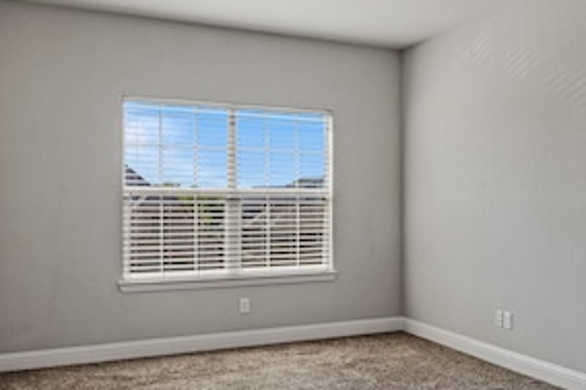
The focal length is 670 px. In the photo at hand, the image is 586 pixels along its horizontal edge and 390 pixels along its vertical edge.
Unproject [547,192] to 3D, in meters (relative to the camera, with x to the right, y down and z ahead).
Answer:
(1.69, -0.01, 4.28)

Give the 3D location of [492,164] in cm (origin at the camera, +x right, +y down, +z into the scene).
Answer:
(148, -23, 484)

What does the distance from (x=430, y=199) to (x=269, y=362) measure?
6.38ft

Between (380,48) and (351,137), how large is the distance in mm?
863

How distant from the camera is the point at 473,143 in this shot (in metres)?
5.07

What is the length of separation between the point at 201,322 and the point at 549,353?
2.69 m

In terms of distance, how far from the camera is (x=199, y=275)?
5.46 metres

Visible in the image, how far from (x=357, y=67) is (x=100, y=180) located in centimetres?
240

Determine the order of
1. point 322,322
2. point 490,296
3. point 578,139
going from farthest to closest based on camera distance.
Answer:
point 322,322 > point 490,296 > point 578,139

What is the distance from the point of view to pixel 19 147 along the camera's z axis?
499 centimetres

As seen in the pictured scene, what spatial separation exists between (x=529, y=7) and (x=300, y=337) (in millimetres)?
3177

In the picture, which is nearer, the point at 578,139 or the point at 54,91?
the point at 578,139

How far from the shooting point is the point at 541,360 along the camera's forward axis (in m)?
4.30

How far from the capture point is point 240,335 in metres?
5.51

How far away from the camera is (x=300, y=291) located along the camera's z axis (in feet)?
18.9

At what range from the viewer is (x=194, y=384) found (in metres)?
4.42

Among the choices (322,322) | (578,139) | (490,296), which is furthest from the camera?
(322,322)

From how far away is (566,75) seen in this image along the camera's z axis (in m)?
4.11

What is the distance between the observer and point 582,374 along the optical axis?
13.0 ft

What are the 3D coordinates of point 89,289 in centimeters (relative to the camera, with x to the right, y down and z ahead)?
(-149, 71, 514)

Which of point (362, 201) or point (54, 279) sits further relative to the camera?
point (362, 201)

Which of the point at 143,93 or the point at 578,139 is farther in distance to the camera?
the point at 143,93

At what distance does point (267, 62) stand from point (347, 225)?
1564 millimetres
